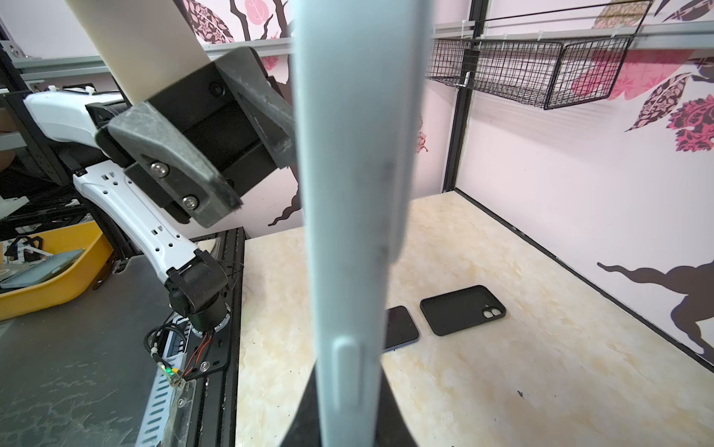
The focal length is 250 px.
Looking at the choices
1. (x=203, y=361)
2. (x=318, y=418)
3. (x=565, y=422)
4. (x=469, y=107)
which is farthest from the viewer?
(x=469, y=107)

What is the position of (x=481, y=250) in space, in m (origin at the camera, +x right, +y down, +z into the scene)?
(0.338, 0.090, 0.624)

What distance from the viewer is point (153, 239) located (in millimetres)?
397

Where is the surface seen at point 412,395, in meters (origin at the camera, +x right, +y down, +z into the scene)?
(0.099, 0.258, 0.377)

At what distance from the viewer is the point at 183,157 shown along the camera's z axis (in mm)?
95

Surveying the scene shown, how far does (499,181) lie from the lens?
74.1cm

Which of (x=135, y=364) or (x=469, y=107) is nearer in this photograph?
(x=135, y=364)

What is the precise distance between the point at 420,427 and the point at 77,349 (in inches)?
24.16

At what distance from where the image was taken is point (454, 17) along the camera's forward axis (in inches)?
26.63

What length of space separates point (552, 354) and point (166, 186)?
22.38 inches

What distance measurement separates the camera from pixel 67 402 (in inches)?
15.46

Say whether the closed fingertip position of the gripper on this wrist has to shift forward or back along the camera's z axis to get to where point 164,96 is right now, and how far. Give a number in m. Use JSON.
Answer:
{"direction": "forward", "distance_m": 0.037}

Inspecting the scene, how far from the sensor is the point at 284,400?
0.382m

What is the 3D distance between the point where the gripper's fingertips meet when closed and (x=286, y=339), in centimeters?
42.1

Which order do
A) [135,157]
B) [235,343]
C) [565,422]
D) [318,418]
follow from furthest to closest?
[235,343]
[565,422]
[135,157]
[318,418]

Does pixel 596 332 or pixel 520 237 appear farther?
pixel 520 237

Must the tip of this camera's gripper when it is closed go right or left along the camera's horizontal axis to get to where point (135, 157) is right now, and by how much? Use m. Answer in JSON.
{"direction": "left", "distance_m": 0.099}

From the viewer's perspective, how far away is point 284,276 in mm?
591

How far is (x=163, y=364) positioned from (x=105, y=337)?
16.5 cm

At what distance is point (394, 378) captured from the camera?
398 millimetres

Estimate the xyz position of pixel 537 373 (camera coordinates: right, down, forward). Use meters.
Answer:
(0.300, 0.237, 0.392)

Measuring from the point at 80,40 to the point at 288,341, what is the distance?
0.676 metres

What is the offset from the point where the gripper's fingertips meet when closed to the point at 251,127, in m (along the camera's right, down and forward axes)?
(-0.062, -0.103, 0.071)

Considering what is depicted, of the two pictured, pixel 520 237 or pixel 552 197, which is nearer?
pixel 552 197

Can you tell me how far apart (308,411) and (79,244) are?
967 millimetres

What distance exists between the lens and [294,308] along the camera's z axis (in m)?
0.517

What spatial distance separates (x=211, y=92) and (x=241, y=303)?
19.16 inches
